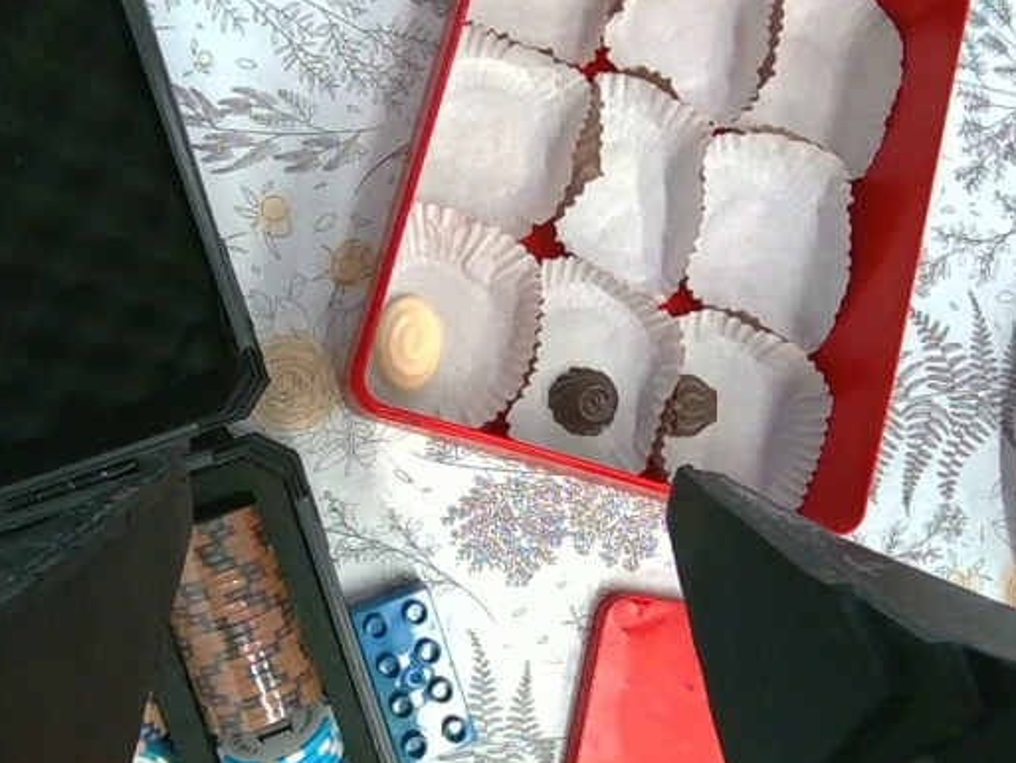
Toward the dark brown chocolate seen at (583, 395), the small blue brick seen at (395, 621) must move in the image in this vertical direction: up.
Since the small blue brick seen at (395, 621) won't move, the dark brown chocolate seen at (583, 395) must go to the left in the image to meet it.
